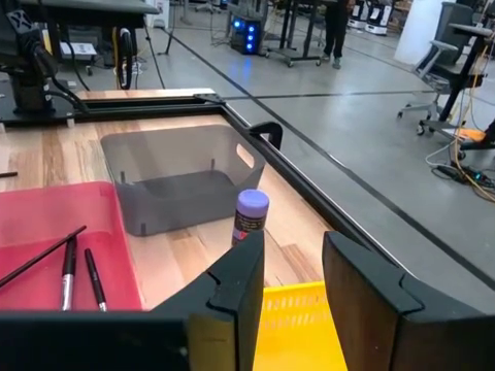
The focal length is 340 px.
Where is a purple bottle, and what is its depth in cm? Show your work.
Position in the image: (253, 206)
Edges: (236, 216), (264, 221)
Apparent span = sqrt((264 - 236)^2 + (221 - 216)^2) = 28 px
True span ≈ 3.0 cm
Depth = focal length * true span / apparent span = 340 * 3.0 / 28 = 36.4 cm
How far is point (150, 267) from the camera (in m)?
0.381
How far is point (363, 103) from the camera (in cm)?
392.3
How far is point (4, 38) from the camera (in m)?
0.507
